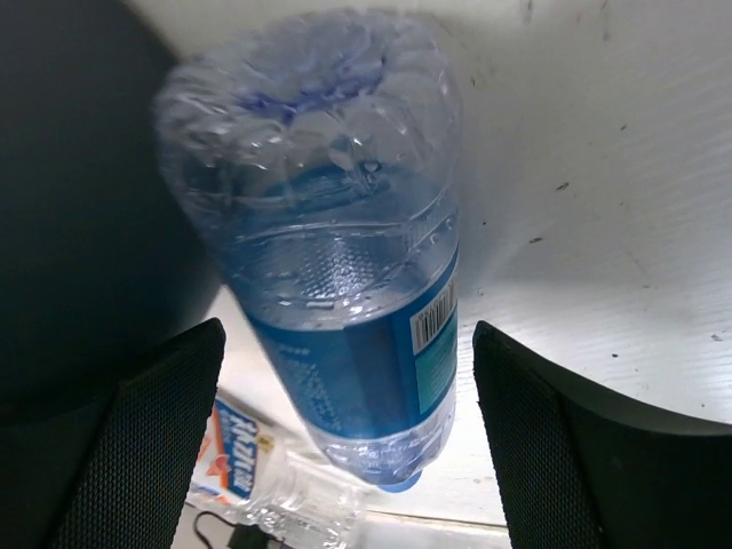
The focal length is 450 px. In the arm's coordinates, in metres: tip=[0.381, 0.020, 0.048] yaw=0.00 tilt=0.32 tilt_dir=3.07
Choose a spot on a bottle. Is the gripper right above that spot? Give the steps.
Bottle: at (276, 185)
Where the gripper would land: (347, 331)
Gap right in the picture ~ -0.007 m
Gap up in the picture ~ 0.070 m
Picture right, in the arm's axes = (cos(yaw), sin(yaw)) = (cos(0.00), sin(0.00)) = (1.000, 0.000)
Picture up, in the arm's axes = (-sin(yaw), cos(yaw)) = (0.000, 1.000)
Move = gap right * picture right + gap up * picture up = -0.007 * (1.000, 0.000) + 0.070 * (0.000, 1.000) = (-0.007, 0.070) m
Target = tip + move = (0.381, 0.020) + (-0.007, 0.070) = (0.374, 0.090) m
Length of the move = sqrt((-0.007)**2 + 0.070**2) = 0.070 m
Lined up (within 0.02 m)? 0.070 >= 0.02, so no
